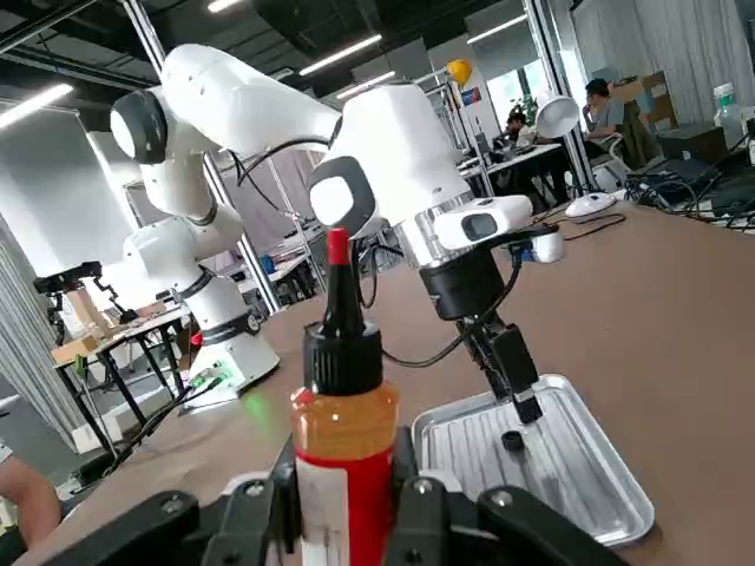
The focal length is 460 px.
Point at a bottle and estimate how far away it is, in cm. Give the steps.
Position in the image: (345, 415)
Edges: (291, 397), (398, 397)
Span in pixels = 398 - 291 = 107 px
True span: about 2.8 cm
Distance = focal length * true span / span in pixels = 460 * 2.8 / 107 = 12.0 cm
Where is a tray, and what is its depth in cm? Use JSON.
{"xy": [570, 466], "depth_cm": 42.3}
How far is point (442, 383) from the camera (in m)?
0.680
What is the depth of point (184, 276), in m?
0.925
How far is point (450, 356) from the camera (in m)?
0.758
